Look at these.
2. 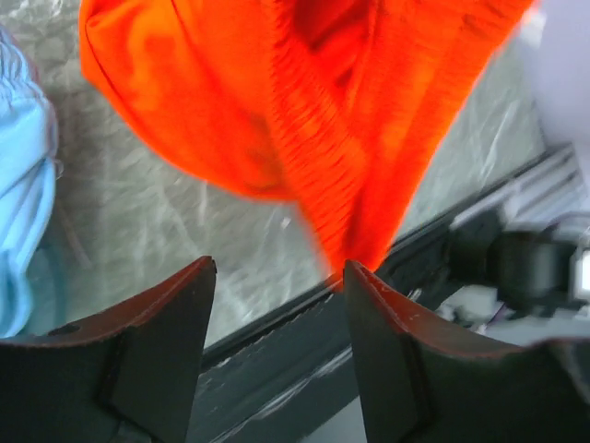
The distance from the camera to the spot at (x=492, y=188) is 486 mm.
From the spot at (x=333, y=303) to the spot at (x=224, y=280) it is 119 mm.
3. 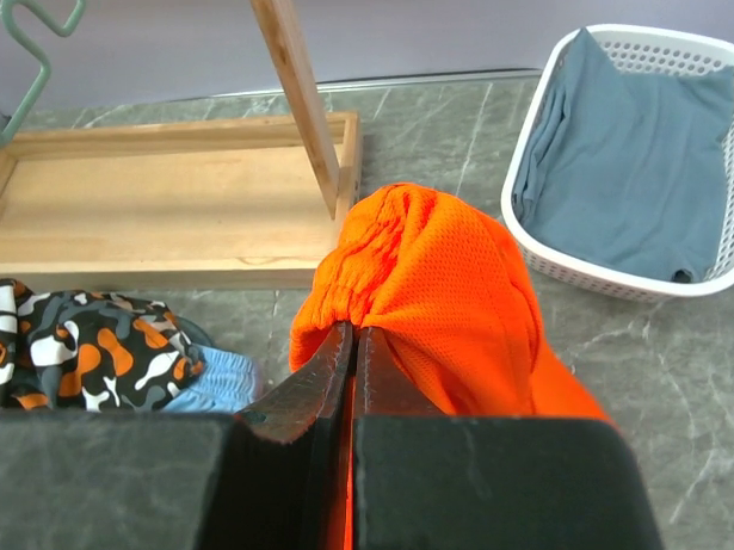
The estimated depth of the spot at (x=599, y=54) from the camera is 576 mm.
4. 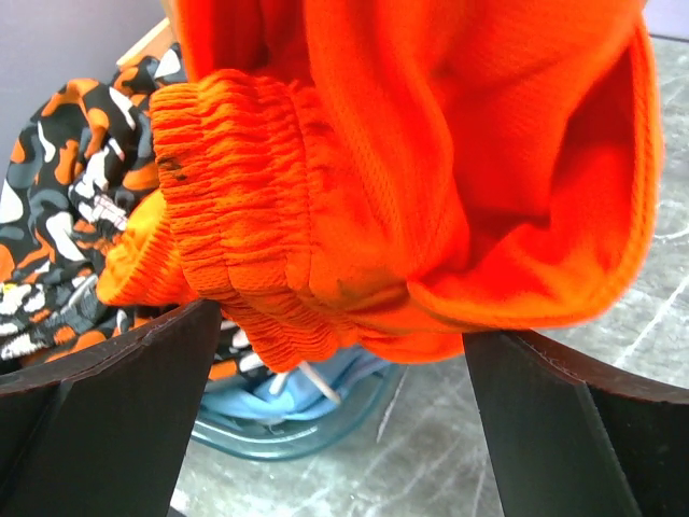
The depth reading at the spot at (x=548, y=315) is 103 mm.
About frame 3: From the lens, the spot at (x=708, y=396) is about 462 mm away.
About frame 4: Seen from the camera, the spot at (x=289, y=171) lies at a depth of 119 mm.
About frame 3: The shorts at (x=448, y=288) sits 147 mm from the camera.
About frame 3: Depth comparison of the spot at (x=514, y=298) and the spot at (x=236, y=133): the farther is the spot at (x=236, y=133).
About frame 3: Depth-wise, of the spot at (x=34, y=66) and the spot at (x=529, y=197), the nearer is the spot at (x=529, y=197).
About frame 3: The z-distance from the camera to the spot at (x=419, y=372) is 141 mm.
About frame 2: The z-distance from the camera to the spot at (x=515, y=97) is 508 mm.
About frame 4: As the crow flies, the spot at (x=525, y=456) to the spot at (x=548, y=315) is 33 mm.
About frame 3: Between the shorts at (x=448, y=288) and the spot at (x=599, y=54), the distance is 577 mm.
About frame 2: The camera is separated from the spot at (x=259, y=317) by 350 mm.
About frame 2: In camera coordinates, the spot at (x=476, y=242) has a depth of 408 mm.
